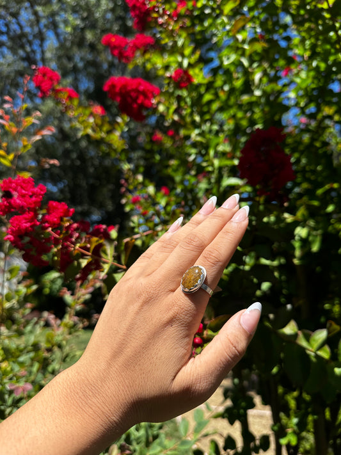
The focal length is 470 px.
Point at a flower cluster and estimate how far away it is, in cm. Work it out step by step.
Location: (266, 162)
Opposite edges: (262, 130), (270, 197)
Size in pixels = √((270 - 262)² + (197 - 130)²) = 67 px
Physical size ≈ 12.9 cm
Depth = focal length · physical size / size in pixels = 470 · 12.9 / 67 = 90.5 cm
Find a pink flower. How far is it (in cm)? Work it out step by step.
Location: (132, 95)
Opposite edges: (105, 82), (153, 105)
Size in pixels = √((153 - 105)² + (105 - 82)²) = 53 px
Physical size ≈ 17.4 cm
Depth = focal length · physical size / size in pixels = 470 · 17.4 / 53 = 154.3 cm
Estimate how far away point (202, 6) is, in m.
1.157
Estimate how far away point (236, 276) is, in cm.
87.6
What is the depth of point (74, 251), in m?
0.840
